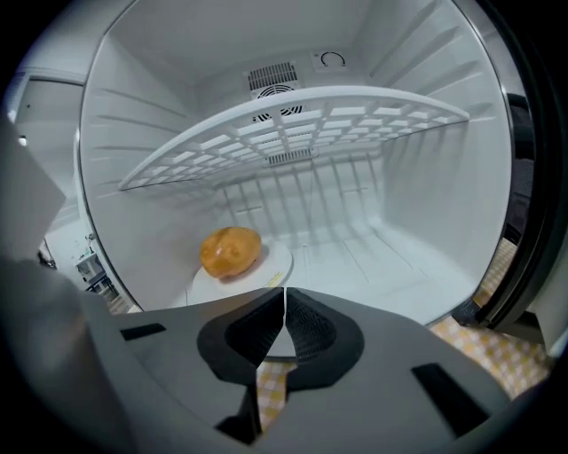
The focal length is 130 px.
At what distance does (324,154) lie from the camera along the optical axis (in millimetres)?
221

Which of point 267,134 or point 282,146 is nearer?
point 267,134

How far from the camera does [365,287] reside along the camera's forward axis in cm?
12.8

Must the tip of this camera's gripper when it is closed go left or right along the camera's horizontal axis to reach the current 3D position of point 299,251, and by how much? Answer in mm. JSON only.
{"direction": "right", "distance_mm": 31}

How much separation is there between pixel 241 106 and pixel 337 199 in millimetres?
224

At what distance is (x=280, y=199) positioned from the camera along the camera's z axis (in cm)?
25.6

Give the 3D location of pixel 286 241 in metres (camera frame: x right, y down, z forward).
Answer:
(0.001, 0.033, 0.263)

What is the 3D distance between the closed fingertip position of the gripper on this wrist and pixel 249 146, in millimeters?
138

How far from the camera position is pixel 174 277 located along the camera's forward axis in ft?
0.482

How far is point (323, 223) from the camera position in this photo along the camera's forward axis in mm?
263

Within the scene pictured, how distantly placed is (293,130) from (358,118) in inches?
2.35

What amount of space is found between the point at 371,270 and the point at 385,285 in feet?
0.097

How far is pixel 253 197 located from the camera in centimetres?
25.8

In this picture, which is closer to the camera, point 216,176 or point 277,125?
point 277,125

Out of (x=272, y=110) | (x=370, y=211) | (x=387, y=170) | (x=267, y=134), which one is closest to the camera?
(x=272, y=110)

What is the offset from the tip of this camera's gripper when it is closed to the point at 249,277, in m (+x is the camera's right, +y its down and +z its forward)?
(-0.042, 0.020, 0.066)

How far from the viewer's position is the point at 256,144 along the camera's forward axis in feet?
0.407

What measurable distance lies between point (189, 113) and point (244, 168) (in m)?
0.166

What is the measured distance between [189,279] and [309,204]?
0.800ft

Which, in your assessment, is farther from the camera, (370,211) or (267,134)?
(370,211)

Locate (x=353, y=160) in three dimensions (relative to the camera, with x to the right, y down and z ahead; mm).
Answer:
(125, -120, 218)

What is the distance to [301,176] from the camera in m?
0.239

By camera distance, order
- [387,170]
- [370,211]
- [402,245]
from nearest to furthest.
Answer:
[402,245] < [387,170] < [370,211]

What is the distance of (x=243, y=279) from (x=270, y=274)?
0.122ft

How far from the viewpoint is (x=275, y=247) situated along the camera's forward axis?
241 millimetres

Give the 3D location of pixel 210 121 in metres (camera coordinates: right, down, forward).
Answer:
(-0.045, -0.063, 0.063)

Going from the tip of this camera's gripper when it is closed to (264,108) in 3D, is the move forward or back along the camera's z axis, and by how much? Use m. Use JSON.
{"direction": "back", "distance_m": 0.045}
